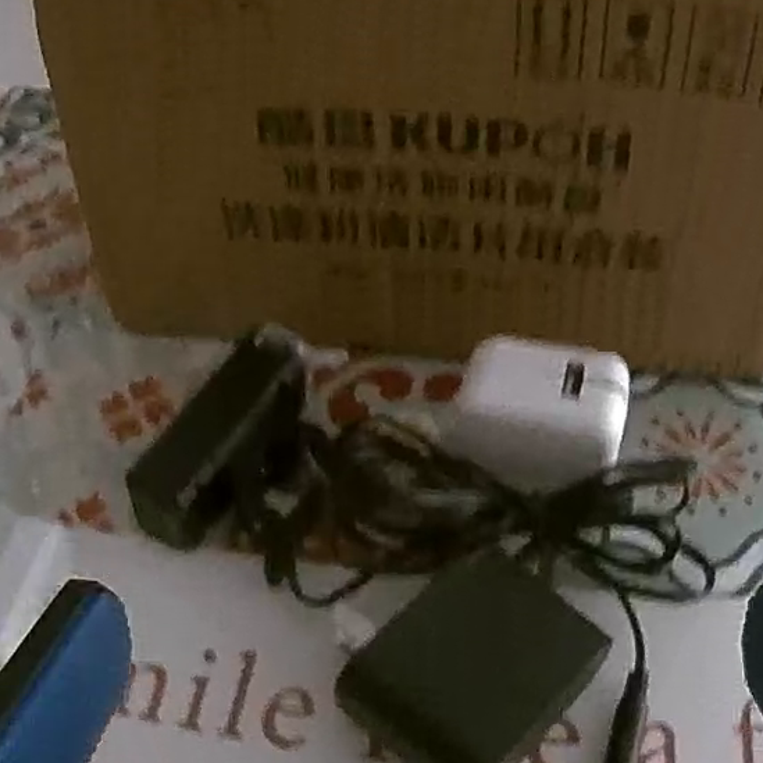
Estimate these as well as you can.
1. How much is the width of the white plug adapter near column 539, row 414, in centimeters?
4.3 centimeters
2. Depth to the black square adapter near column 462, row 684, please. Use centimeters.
17.0 centimeters
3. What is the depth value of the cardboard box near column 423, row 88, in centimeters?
21.3 centimeters
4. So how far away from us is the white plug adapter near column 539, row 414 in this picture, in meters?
0.211 meters
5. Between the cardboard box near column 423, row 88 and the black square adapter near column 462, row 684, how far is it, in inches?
5.7 inches
